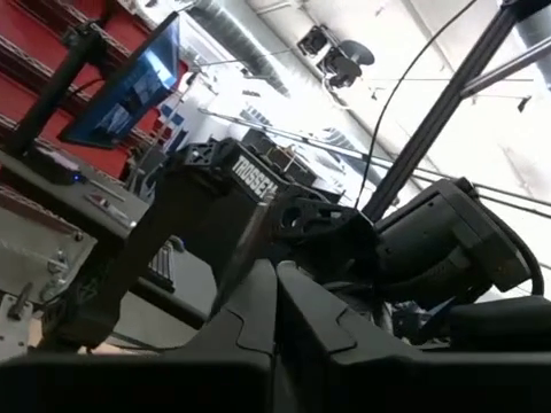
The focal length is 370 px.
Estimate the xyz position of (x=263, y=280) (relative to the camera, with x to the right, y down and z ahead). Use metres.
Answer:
(-0.003, 0.017, 0.087)

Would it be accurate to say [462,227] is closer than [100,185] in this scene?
Yes

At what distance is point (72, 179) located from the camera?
97.7 centimetres

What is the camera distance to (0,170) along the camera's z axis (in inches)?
34.05

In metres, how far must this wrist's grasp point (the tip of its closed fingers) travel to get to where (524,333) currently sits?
0.103

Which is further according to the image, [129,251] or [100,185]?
[100,185]

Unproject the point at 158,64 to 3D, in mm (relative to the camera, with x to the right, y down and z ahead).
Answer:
(-337, -409, 1048)

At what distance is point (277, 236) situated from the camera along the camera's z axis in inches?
11.38

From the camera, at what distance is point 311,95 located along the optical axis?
4461 mm

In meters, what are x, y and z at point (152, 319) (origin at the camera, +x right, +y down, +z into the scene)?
(-0.335, 0.306, 0.976)

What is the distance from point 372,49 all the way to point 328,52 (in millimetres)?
413

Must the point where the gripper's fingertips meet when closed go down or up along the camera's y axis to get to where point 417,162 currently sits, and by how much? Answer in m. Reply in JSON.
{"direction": "up", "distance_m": 0.103}

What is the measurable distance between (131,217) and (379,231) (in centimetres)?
98.3

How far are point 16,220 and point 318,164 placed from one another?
3555mm

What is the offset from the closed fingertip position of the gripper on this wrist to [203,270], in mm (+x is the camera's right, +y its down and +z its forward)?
(-281, 227, 1316)

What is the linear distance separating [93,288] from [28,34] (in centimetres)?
181.1

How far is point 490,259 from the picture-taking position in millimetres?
218

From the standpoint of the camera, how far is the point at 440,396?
0.123 feet

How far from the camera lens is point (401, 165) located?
0.722 m

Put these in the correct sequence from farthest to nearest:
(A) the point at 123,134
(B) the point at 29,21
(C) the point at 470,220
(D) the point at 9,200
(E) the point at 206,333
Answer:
(D) the point at 9,200
(B) the point at 29,21
(A) the point at 123,134
(C) the point at 470,220
(E) the point at 206,333

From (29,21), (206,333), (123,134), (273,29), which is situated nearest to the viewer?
(206,333)

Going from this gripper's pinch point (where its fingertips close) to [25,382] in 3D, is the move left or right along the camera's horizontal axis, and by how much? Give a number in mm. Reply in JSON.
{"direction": "left", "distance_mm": 23}

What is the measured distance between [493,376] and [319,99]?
15.352 ft

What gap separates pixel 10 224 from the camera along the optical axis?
2244 mm

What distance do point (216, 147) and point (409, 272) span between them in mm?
294

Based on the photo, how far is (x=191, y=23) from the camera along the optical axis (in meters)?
4.141

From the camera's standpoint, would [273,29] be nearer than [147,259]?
No
